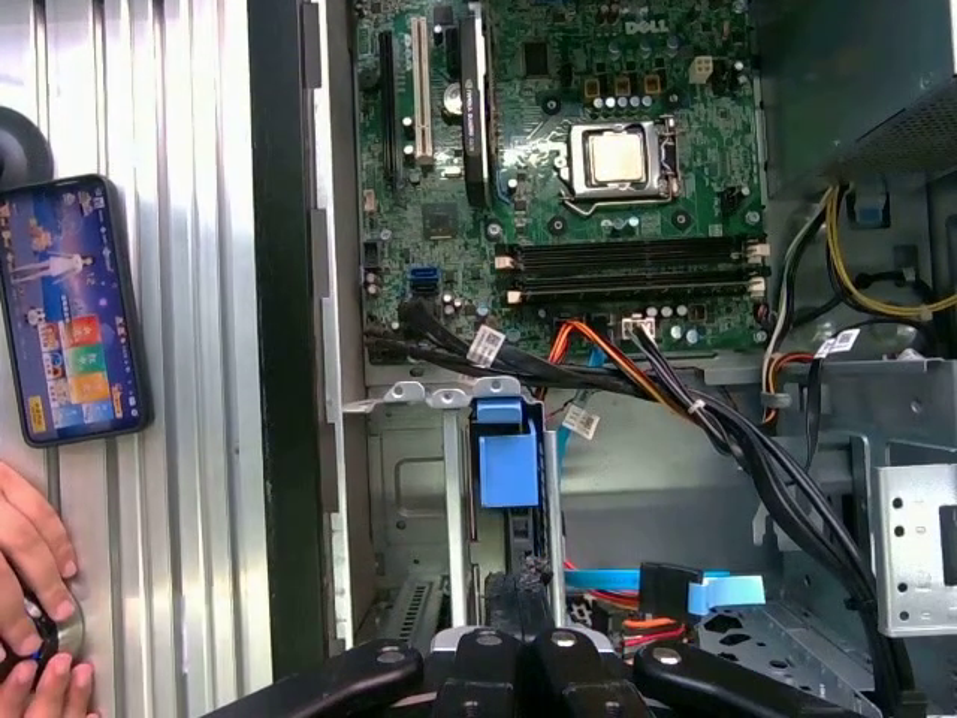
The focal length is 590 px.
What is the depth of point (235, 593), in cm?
37.8
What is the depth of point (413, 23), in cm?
35.2
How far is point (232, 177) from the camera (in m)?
0.383
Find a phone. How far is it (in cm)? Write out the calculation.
Location: (65, 262)
Edge pixels: (50, 182), (88, 437)
Span in the image = sqrt((88 - 50)^2 + (437 - 182)^2) = 258 px
Actual span: about 16.4 cm
Depth = focal length * actual span / span in the image = 590 * 16.4 / 258 = 37.5 cm
